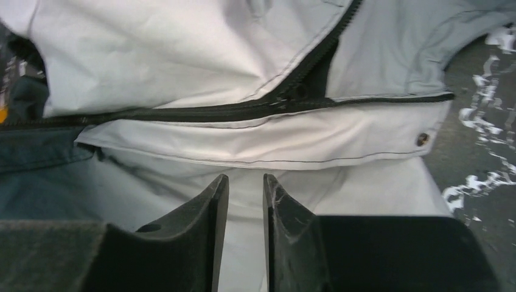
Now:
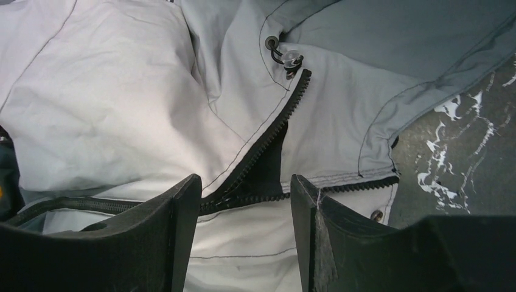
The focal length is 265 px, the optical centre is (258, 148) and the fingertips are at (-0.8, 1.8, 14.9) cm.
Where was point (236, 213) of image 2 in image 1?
[286, 120]
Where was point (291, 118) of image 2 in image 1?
[343, 35]
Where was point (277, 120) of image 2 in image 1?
[330, 34]
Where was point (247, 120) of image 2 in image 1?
[300, 32]
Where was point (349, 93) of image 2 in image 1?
[398, 18]
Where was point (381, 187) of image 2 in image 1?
[436, 101]
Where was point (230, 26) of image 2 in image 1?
out of view
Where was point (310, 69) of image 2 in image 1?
out of view
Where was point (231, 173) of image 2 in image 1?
[287, 76]
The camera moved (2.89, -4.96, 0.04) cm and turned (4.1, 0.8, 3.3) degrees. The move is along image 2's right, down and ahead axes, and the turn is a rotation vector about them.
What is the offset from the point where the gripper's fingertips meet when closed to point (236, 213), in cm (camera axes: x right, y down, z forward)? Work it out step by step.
In image 1: (286, 120)
Lens distortion: small
Corrected for the turn = (286, 120) rotated by (-4.1, -0.8, -3.3) degrees = (281, 138)
Disparity in y = 138 − 213 = -75 px
Pixels from centre = 138 − 148 = -10 px
Depth = (focal length × move down − pixels from centre × move ahead) / disparity = (265 × (-4.96) − (-10) × 0.04) / (-75) = (-1314.4 − (-0.4)) / (-75) = -1314 / (-75) = 17.5 cm
Right of the camera = (x − centre x) × depth / focal length = (236 − 258) × 17.5 / 265 = -1.5 cm
Down from the camera = (y − centre y) × depth / focal length = (213 − 148) × 17.5 / 265 = 4.3 cm
From the fingertips = (right, down, depth) − fingertips = (-1.5, 4.3, 17.5) − (-0.8, 1.8, 14.9) = (-0.7, 2.5, 2.6) cm
Between the fingers? no
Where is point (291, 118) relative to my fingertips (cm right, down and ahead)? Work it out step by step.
In image 1: (343, 35)
Lens distortion: small
Corrected for the turn = (343, 35) rotated by (-4.1, -0.8, -3.3) degrees = (331, 53)
Disparity in y = 53 − 118 = -65 px
Pixels from centre = 53 − 148 = -95 px
Depth = (focal length × move down − pixels from centre × move ahead) / disparity = (265 × (-4.96) − (-95) × 0.04) / (-65) = (-1314.4 − (-3.8)) / (-65) = -1310.6 / (-65) = 20.2 cm
Right of the camera = (x − centre x) × depth / focal length = (291 − 258) × 20.2 / 265 = 2.5 cm
Down from the camera = (y − centre y) × depth / focal length = (118 − 148) × 20.2 / 265 = -2.3 cm
From the fingertips = (right, down, depth) − fingertips = (2.5, -2.3, 20.2) − (-0.8, 1.8, 14.9) = (3.3, -4.1, 5.3) cm
Between the fingers? no
